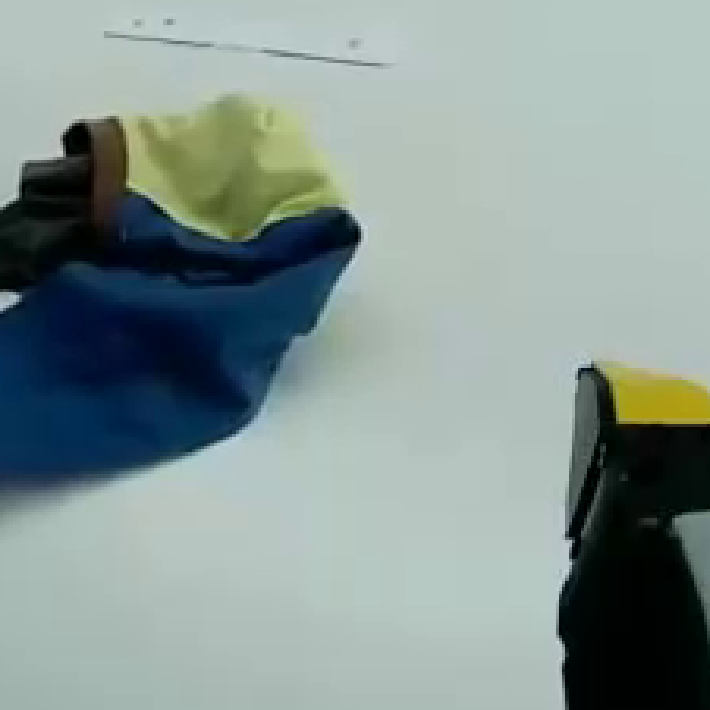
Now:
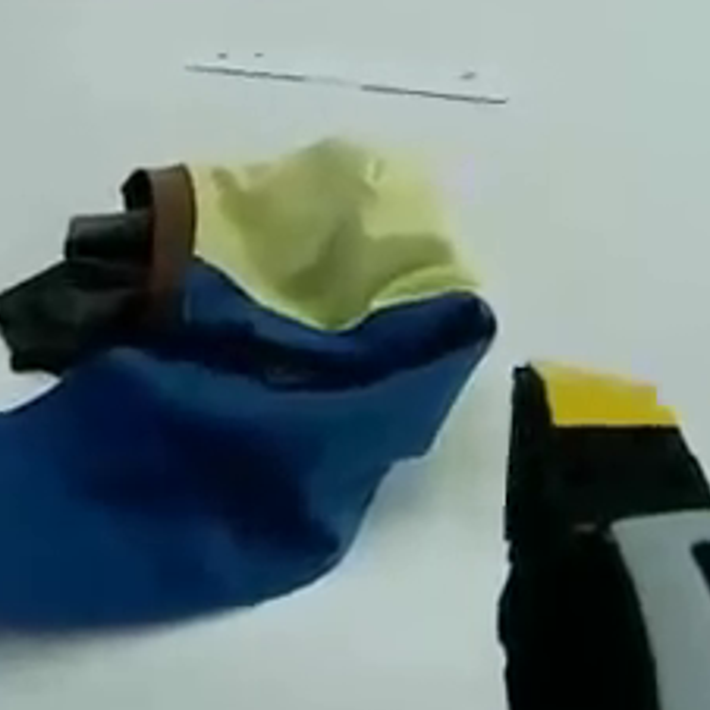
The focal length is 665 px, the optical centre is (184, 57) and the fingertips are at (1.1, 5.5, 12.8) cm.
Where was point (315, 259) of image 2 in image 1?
[222, 188]
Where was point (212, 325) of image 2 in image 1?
[143, 241]
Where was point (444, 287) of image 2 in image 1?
[320, 205]
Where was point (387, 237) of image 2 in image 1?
[277, 170]
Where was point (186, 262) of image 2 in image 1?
[121, 194]
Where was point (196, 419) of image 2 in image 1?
[134, 312]
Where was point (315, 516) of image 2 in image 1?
[230, 377]
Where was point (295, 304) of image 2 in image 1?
[207, 222]
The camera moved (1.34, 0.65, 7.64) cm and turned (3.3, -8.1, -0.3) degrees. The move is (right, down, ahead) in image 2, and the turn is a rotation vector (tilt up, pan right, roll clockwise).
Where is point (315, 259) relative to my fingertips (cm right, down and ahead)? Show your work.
Same point in image 1: (222, 188)
Lens distortion: too large to triangulate
Depth ≈ 26.6 cm
Right of the camera ≈ 5.5 cm
Down from the camera ≈ 8.4 cm
From the fingertips = (right, down, depth) - fingertips = (5.5, 8.4, 26.6) - (1.1, 5.5, 12.8) = (4.4, 2.9, 13.8) cm
Would the fingertips close on that exact spot? no
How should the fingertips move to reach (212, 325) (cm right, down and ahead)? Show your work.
Same point in image 1: (143, 241)
Lens distortion: too large to triangulate
Depth ≈ 25.2 cm
Right of the camera ≈ 1.1 cm
Down from the camera ≈ 10.8 cm
From the fingertips = (right, down, depth) - fingertips = (1.1, 10.8, 25.2) - (1.1, 5.5, 12.8) = (0.0, 5.3, 12.4) cm
Would the fingertips close on that exact spot? no
